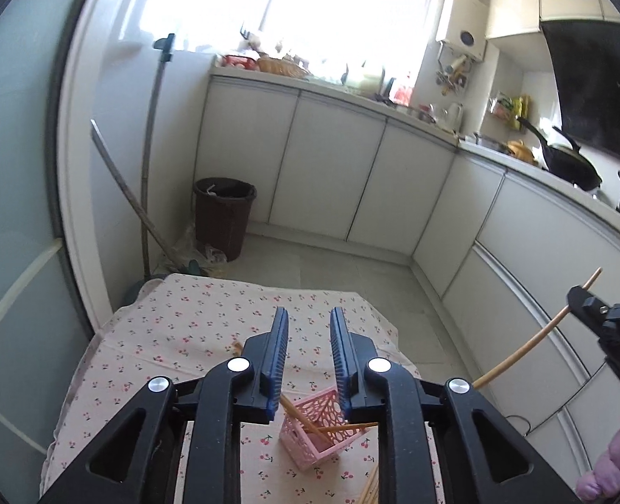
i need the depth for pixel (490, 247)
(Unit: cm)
82.7 centimeters.
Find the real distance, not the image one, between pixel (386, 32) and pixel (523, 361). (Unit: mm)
1964 millimeters.
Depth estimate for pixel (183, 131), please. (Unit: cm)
84.1 centimeters.
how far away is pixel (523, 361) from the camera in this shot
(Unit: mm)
556 millimeters.
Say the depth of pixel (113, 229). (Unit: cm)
53.5 centimeters.
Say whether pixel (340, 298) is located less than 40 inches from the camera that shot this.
Yes.
